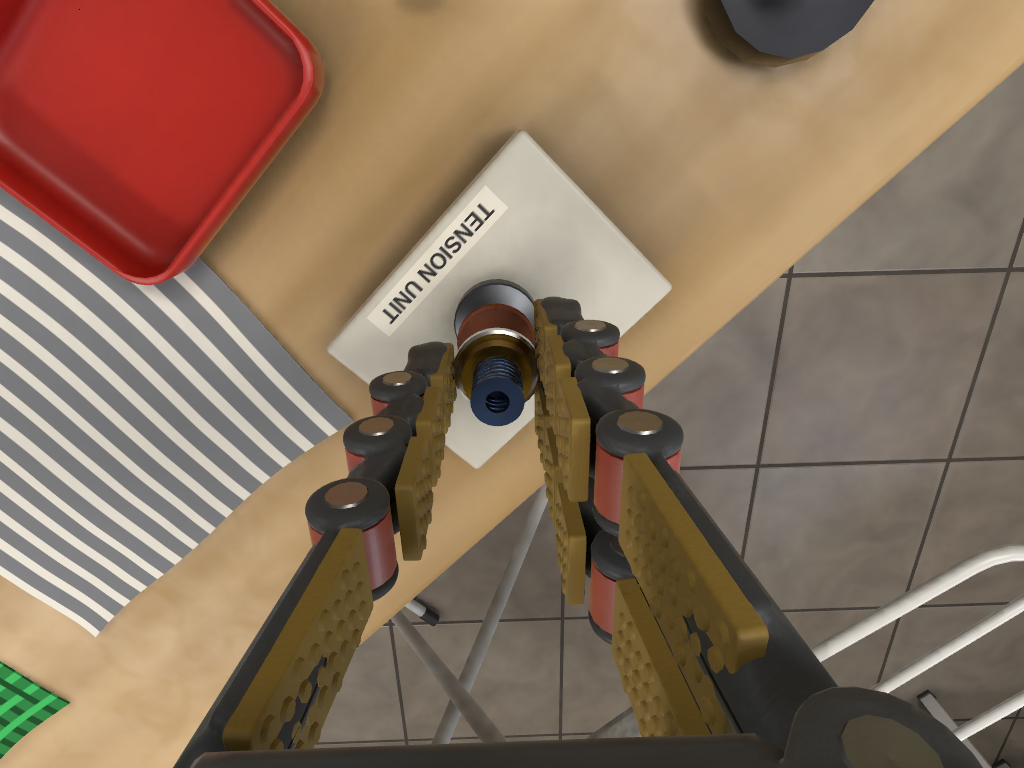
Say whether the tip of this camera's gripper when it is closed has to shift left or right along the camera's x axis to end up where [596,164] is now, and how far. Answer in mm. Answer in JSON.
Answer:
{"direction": "right", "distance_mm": 38}

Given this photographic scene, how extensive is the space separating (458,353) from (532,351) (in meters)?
0.022

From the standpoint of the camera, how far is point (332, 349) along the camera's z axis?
0.232 meters

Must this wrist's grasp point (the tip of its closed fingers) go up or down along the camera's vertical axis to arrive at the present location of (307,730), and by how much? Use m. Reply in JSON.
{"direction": "down", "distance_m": 0.044}

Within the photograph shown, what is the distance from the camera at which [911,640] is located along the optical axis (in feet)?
4.914

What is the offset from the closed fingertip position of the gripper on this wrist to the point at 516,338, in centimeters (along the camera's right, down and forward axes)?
(0.6, -1.7, 1.0)

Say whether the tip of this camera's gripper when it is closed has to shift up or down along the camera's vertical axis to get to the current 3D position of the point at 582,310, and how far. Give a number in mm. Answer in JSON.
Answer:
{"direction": "up", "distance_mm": 31}

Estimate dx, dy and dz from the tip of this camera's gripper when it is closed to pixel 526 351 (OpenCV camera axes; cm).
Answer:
(0.9, -1.3, 1.2)

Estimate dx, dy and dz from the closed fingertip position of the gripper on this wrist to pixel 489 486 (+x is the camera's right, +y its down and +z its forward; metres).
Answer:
(-0.006, 0.046, 0.123)

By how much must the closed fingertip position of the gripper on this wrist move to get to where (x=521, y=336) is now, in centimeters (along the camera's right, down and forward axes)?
(0.8, -1.7, 1.0)

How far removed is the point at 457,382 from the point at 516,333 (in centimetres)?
2.4

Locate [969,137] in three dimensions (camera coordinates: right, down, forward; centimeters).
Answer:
(77.9, -42.0, 102.3)

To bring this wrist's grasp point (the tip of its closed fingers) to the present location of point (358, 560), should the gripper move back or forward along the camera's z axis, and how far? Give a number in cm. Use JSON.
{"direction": "back", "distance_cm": 6.9}

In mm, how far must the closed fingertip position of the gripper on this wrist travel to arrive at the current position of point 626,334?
111

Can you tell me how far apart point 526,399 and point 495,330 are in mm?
24

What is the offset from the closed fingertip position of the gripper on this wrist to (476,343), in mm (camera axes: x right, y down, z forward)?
(-6, -15, 11)

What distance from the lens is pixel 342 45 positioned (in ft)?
0.704

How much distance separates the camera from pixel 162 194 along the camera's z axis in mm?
229

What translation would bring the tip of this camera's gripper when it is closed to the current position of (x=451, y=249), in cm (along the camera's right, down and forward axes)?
(-1.7, -5.2, 4.8)

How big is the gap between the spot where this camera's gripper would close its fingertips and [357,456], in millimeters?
51
